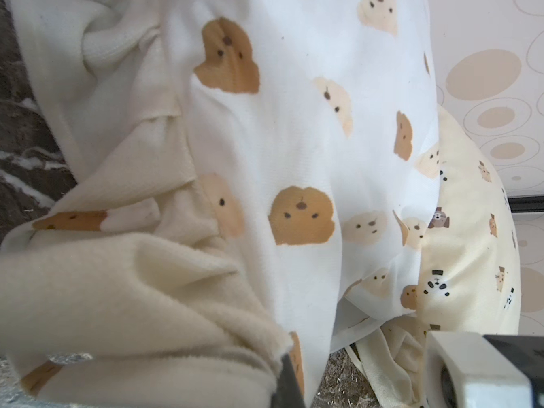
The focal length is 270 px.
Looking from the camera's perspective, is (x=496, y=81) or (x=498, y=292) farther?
(x=496, y=81)

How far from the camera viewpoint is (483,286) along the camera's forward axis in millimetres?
343

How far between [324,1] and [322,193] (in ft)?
0.335

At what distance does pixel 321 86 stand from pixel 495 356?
0.446ft

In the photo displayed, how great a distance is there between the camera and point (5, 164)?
15.1 cm

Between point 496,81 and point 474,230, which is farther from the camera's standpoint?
point 496,81

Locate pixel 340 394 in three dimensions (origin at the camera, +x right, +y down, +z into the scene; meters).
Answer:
(0.084, 0.222, 0.331)

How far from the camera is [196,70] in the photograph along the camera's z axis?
0.122 meters

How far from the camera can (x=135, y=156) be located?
111mm

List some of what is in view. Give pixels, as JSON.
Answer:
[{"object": "cream ruffle", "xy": [130, 300]}]

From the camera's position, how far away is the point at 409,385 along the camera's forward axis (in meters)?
0.273

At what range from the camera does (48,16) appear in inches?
5.28

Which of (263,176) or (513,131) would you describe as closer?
(263,176)

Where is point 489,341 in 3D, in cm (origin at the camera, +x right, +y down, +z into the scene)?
(8.1, 4.8, 10.2)

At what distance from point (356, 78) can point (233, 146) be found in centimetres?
10.4

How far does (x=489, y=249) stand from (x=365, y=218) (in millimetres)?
280

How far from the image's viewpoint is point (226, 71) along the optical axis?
0.127 meters

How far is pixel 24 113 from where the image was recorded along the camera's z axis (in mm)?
158
